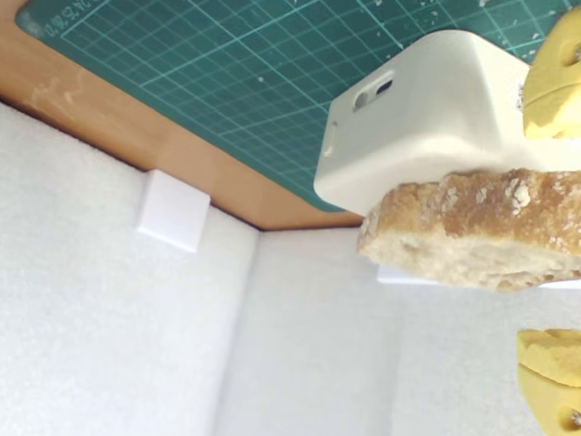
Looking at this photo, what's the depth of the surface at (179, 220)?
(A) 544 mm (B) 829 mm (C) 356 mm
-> A
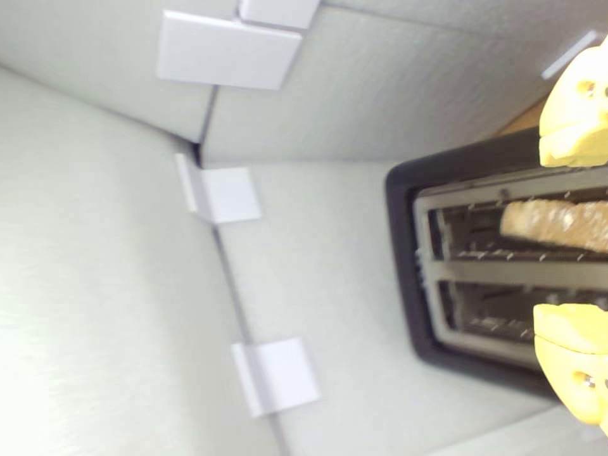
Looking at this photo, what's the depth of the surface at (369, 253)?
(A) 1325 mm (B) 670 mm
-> B
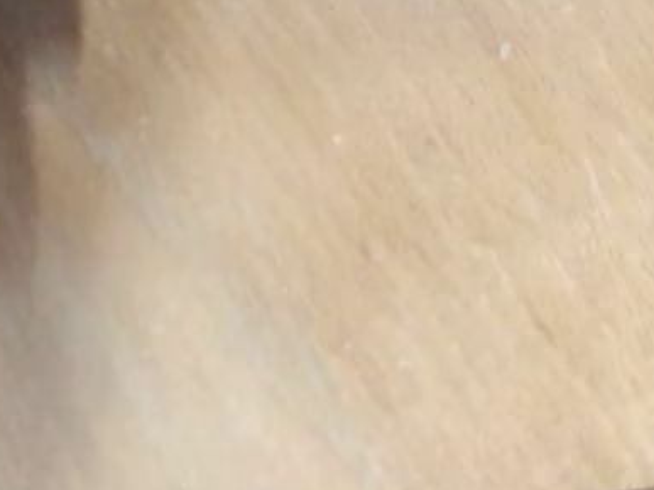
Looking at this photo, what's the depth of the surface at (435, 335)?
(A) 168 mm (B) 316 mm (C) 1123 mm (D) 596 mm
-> B
